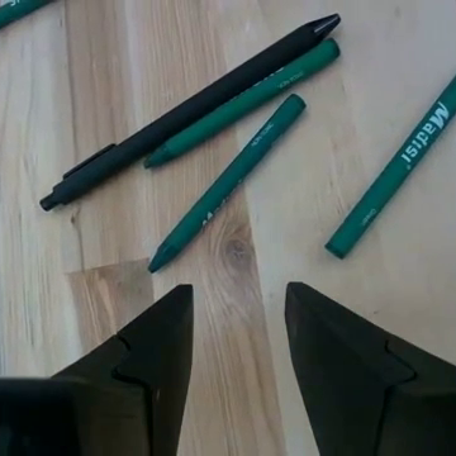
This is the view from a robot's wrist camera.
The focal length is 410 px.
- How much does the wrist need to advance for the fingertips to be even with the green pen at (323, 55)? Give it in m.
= 0.071
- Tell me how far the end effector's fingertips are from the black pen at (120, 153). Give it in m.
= 0.095
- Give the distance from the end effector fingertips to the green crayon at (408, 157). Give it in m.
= 0.079
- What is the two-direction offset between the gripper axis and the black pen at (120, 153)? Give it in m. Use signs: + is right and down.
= -0.046, -0.027
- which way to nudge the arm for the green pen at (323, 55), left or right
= right
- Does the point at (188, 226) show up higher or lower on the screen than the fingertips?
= higher
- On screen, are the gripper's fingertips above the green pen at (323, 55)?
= no
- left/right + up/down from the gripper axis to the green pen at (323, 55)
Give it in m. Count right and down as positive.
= 0.034, -0.065
